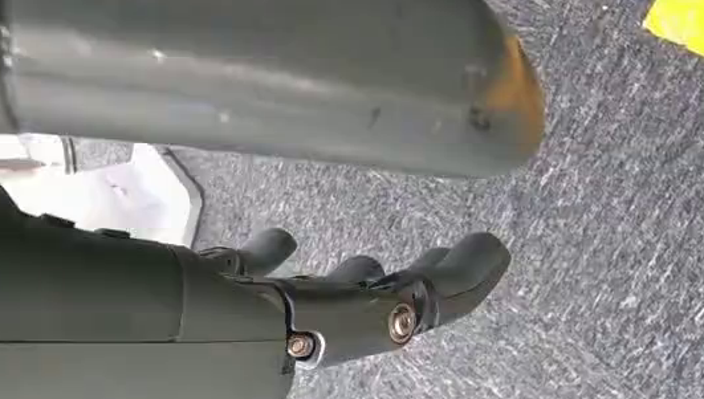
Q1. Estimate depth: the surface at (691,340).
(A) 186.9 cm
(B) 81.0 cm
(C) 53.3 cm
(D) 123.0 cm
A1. C

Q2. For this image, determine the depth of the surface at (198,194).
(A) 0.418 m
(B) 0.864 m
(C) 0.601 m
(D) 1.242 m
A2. D

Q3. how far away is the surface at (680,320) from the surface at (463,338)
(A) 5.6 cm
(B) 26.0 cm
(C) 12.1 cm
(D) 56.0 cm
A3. B

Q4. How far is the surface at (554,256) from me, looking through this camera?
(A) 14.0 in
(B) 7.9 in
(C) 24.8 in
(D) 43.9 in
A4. C

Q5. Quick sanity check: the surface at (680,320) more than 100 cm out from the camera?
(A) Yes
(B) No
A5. B

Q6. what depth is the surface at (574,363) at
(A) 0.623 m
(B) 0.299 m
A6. A

